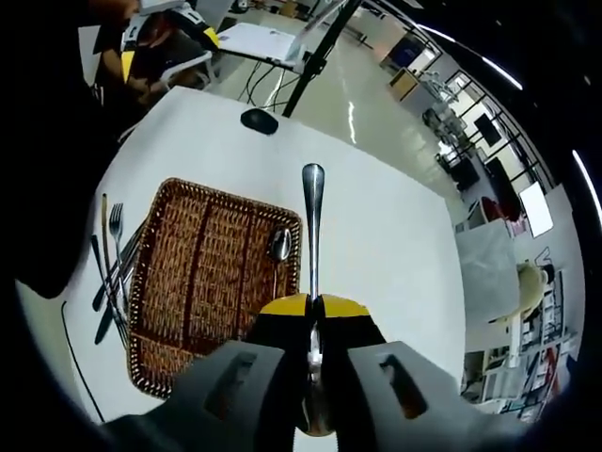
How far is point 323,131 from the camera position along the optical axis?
1.992 m

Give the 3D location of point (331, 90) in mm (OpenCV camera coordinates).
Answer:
(309, -1778, 2578)

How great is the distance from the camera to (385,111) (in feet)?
10.332

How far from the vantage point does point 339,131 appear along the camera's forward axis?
2.127 m

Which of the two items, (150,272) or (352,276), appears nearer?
(150,272)

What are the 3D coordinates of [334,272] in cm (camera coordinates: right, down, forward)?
(4.8, 12.6, 39.1)

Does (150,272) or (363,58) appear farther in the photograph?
(363,58)

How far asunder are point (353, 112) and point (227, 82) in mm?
1713

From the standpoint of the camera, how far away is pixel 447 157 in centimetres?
364.3

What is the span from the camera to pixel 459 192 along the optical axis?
11.090 feet

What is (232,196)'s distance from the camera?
308 millimetres

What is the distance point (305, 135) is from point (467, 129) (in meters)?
5.649

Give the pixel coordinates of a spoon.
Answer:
(312, 221)

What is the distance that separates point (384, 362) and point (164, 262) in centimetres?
32.7

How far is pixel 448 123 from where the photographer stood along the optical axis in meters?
3.919

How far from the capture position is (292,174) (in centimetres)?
45.1

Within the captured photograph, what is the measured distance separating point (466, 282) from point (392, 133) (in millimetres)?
2751

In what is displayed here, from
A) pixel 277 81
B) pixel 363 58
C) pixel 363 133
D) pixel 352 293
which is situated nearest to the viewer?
pixel 352 293
